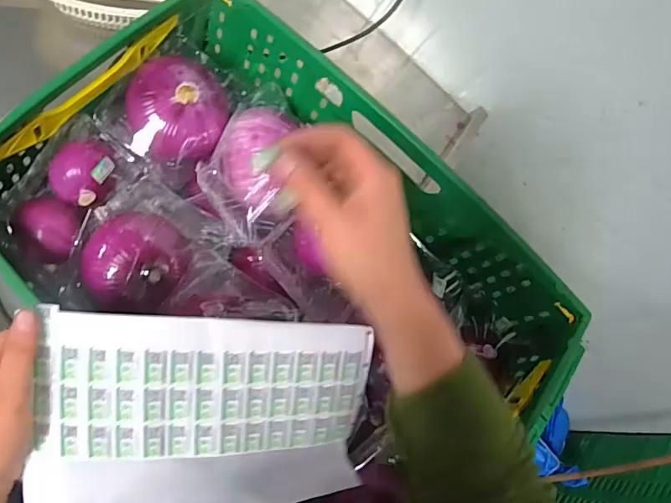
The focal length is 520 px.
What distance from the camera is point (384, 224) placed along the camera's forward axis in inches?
13.24

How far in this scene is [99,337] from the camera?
1.094 ft

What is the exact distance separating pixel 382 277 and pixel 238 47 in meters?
0.41

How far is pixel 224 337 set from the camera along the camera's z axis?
374 millimetres

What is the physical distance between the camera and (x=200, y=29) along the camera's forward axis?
593 millimetres

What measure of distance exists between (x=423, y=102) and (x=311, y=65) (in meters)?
0.38

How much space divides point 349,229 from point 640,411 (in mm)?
1307

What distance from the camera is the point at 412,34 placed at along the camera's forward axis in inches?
32.74

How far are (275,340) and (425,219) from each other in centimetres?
30.5

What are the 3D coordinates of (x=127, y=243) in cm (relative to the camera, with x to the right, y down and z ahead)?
(-19.7, -0.6, 46.2)

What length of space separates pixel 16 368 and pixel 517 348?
1.843ft

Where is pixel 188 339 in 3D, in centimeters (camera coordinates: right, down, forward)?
(-10.5, 6.5, 36.1)

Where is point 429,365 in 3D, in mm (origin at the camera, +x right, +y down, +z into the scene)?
(68, 81, 355)

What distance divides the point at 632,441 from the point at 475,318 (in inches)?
48.97

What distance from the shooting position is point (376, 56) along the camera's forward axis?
865mm

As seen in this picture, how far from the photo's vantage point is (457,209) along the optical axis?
0.58 m

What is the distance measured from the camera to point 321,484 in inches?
16.46

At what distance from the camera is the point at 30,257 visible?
463 mm
